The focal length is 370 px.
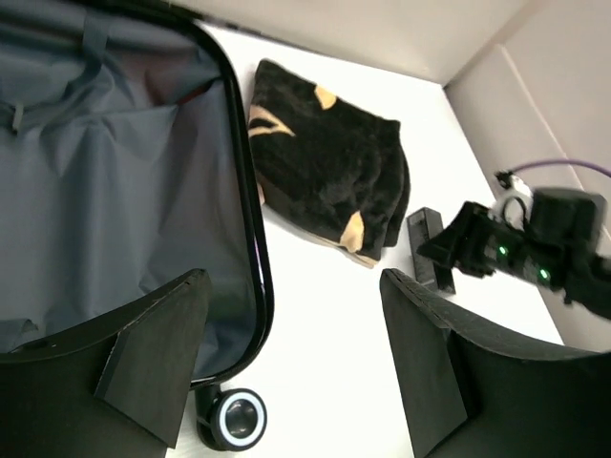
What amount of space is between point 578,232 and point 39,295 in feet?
1.81

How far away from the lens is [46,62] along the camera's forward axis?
0.40 metres

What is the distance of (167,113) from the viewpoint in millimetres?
444

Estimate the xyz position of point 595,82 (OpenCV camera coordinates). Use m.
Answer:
(0.540, -0.286, 0.695)

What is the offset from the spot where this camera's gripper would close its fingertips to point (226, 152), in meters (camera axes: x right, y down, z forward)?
(-0.081, -0.104, 0.247)

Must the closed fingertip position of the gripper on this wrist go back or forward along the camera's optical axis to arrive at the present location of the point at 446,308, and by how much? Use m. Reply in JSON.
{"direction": "back", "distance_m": 0.052}

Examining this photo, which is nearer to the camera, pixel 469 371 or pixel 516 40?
pixel 469 371

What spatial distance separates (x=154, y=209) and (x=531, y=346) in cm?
40.3

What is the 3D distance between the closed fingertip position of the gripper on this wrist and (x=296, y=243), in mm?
365

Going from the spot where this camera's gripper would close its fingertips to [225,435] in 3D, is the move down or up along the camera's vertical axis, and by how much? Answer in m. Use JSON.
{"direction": "down", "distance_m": 0.161}

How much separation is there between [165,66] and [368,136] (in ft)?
1.01

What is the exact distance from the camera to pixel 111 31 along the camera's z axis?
410 mm

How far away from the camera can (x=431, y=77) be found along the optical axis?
0.92 metres

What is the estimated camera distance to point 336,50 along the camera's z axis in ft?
2.55

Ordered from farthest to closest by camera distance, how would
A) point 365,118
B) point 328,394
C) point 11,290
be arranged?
point 365,118 → point 328,394 → point 11,290

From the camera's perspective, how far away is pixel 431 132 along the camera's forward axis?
31.91 inches

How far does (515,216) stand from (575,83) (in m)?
0.44

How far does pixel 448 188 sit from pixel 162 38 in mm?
569

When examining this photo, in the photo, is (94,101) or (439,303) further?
(94,101)

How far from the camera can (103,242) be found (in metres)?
0.37

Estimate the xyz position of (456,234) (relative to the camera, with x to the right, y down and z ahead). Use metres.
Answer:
(0.211, 0.000, 0.528)

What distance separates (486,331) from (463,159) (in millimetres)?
828

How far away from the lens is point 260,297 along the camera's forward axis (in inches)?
13.25

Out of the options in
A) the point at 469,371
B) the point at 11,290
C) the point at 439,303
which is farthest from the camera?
the point at 11,290

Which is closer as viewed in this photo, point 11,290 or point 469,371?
point 469,371

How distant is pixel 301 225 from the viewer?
51.5 centimetres

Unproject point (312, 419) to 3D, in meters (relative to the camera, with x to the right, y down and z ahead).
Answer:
(0.005, 0.211, 0.423)
